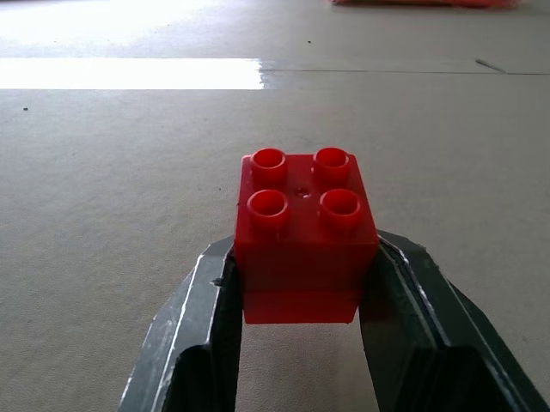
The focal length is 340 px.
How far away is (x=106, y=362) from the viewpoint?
0.097 metres

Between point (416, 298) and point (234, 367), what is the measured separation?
39mm

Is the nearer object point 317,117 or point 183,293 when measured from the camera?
point 183,293

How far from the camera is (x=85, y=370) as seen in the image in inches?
3.75

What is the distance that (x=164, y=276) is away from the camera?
0.119m

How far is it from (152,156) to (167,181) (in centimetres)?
2.3

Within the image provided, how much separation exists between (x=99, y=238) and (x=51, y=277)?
0.021 meters

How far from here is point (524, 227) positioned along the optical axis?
13.7 centimetres

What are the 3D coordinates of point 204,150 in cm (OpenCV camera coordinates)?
(-3.4, -2.9, 17.6)

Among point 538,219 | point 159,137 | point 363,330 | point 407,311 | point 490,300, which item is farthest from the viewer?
point 159,137

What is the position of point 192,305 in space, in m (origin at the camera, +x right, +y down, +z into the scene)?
(-0.015, 0.019, 0.064)

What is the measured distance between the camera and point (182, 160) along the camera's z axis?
171mm

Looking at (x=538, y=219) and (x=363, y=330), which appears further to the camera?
(x=538, y=219)

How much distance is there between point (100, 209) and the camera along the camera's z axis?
145 millimetres

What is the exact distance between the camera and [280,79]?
0.780ft

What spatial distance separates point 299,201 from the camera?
8.1cm

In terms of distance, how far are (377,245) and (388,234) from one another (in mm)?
10

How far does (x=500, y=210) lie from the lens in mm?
143

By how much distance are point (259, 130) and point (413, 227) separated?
97 millimetres

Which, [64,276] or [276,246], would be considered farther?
[64,276]

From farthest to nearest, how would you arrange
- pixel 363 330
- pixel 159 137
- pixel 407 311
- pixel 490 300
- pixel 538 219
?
1. pixel 159 137
2. pixel 538 219
3. pixel 490 300
4. pixel 363 330
5. pixel 407 311

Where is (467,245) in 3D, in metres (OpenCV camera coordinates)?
(0.075, 0.015, 0.129)

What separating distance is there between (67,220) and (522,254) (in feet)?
0.590
